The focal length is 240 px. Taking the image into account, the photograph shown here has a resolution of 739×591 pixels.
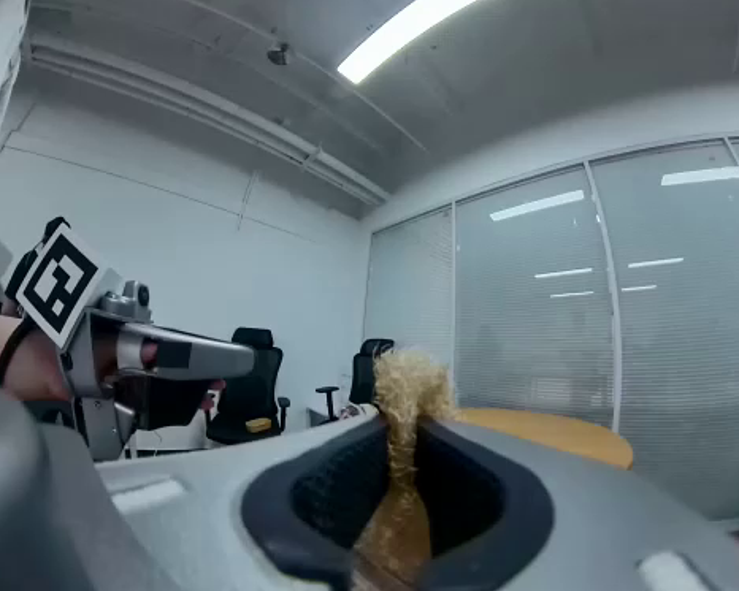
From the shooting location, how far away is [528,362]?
1.32 meters

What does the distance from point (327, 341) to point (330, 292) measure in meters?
0.53

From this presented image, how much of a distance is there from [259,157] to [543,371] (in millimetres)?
3224

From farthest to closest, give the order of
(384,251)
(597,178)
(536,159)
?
(384,251) → (536,159) → (597,178)

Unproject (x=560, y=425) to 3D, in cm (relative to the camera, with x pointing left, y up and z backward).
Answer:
(-94.3, -67.2, -89.4)

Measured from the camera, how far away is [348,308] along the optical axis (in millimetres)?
2749

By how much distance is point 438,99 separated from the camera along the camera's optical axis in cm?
194.9

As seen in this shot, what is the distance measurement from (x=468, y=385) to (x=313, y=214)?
92.82 inches

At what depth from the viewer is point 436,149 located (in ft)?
7.74

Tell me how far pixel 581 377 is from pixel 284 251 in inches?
105.88

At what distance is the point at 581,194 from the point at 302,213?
2606 millimetres

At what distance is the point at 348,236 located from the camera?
2.92m

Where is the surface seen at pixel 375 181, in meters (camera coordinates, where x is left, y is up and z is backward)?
(-0.047, 1.516, -3.027)

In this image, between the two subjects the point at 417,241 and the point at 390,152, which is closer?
the point at 417,241

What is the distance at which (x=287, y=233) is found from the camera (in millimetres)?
2466

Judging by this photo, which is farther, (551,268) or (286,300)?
(286,300)

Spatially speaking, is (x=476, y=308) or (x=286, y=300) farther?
(x=286, y=300)

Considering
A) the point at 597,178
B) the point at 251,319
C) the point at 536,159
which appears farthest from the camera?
the point at 251,319

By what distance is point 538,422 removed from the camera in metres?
0.99

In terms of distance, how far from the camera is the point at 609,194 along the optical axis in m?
1.05

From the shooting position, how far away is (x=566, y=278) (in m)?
1.23

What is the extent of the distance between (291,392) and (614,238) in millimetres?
2904

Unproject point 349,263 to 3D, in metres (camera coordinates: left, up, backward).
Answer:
(0.239, 0.377, -2.867)
